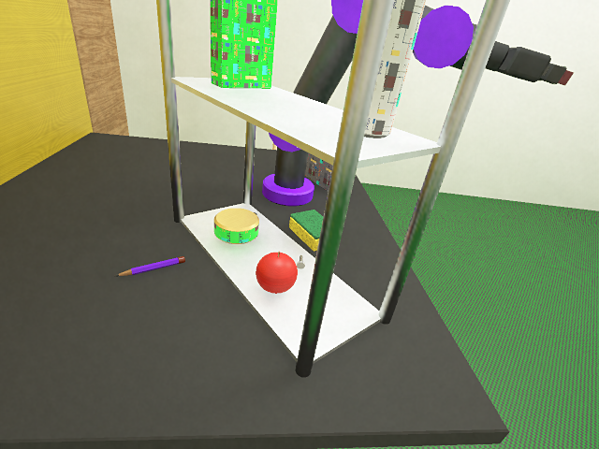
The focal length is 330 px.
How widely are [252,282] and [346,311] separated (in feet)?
0.508

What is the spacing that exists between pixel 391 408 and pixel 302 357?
0.384 ft

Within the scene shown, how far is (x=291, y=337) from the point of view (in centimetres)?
43.6

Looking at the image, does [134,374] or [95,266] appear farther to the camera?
[95,266]

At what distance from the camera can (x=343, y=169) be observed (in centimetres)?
26.1

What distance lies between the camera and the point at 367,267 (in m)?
0.606

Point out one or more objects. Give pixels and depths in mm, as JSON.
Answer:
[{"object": "sponge", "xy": [307, 226], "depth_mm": 638}, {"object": "can", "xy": [236, 225], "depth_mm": 593}, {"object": "pencil", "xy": [153, 267], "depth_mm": 521}]

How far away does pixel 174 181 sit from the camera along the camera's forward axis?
0.611 metres

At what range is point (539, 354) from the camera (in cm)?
168.7

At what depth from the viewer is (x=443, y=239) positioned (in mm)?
2602

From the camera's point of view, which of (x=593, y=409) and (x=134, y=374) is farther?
(x=593, y=409)

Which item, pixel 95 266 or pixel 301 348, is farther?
pixel 95 266

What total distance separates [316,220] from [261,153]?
19.44 inches

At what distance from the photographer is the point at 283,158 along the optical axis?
0.748 m

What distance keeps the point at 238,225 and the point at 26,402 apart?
1.175 feet

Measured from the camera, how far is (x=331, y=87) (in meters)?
0.666

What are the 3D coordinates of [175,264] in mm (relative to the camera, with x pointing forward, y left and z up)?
(542, 206, -66)

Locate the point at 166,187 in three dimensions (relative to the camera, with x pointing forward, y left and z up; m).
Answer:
(0.782, 0.320, 0.089)
